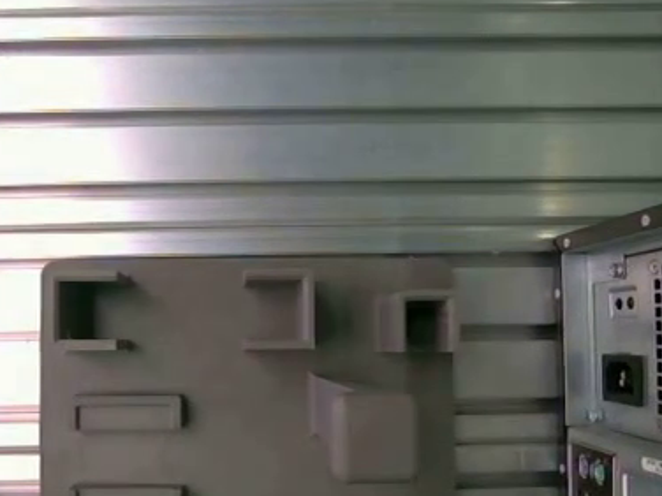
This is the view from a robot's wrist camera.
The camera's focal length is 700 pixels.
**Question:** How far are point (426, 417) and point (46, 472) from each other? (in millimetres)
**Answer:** 203 mm.

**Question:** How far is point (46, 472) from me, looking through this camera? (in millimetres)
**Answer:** 340 mm.

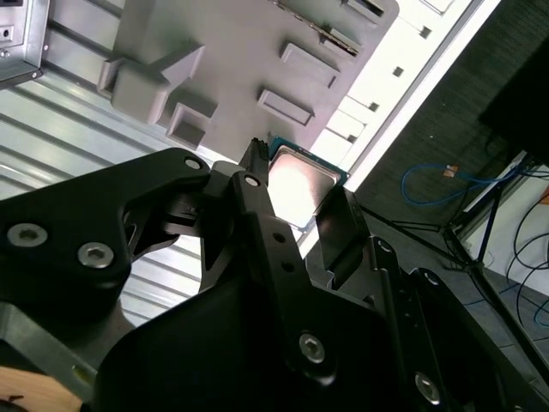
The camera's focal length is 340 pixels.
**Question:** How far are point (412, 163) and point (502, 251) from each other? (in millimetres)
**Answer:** 519 mm.

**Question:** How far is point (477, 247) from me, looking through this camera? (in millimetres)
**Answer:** 1320 mm.

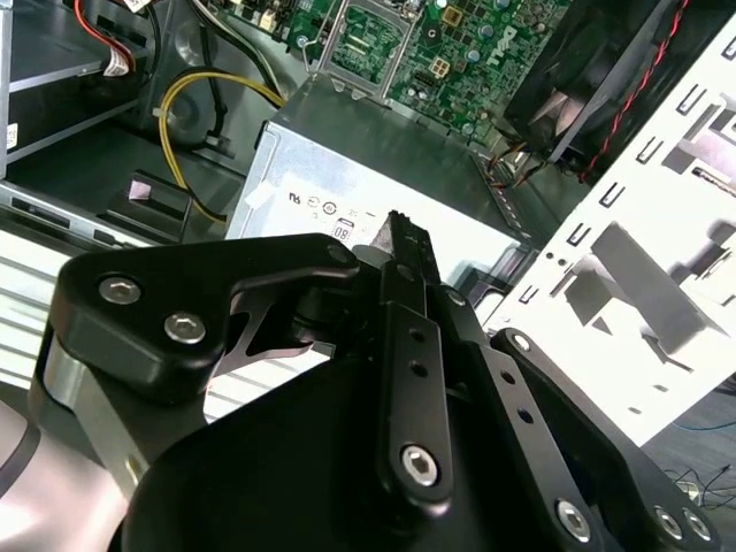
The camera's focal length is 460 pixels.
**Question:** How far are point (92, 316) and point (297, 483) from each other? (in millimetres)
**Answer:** 40 mm.

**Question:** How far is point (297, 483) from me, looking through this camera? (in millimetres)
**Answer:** 64 mm.

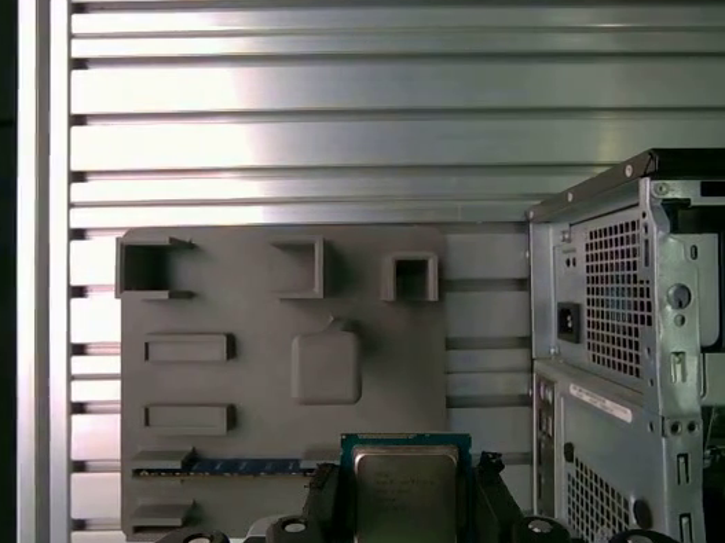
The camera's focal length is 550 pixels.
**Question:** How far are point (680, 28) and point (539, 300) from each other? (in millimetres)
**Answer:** 219 mm.

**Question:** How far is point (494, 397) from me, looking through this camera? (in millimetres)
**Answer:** 374 mm.

